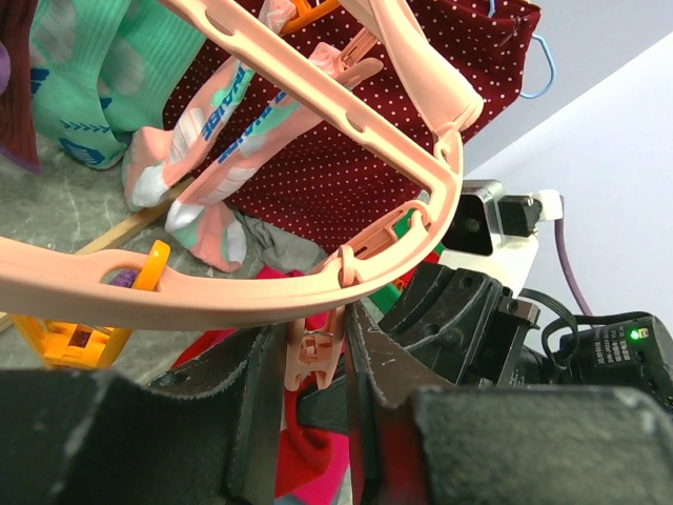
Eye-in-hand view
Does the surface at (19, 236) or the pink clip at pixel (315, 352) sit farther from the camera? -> the surface at (19, 236)
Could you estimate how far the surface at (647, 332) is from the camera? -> 8.6 inches
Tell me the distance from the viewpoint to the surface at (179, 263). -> 20.5 inches
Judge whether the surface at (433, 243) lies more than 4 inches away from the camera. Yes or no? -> yes
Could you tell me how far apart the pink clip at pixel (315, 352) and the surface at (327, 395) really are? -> 1.8 inches
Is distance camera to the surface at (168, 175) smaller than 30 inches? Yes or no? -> yes
